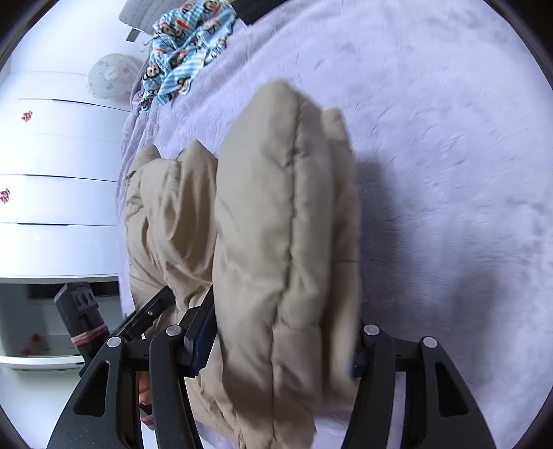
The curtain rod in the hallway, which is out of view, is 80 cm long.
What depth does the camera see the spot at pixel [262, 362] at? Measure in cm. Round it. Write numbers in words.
Seven centimetres
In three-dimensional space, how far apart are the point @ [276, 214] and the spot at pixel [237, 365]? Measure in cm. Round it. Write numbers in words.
Six centimetres
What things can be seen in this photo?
Tan cloth, patterned blue cloth, pale purple bedding, white drawers, black gripper
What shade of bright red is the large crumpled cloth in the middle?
The large crumpled cloth isn't red; it's beige or tan.
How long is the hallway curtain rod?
80 cm
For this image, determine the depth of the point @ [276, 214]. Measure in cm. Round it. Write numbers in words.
Seven centimetres
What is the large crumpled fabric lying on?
It is lying on a pale purple, bed-like surface.
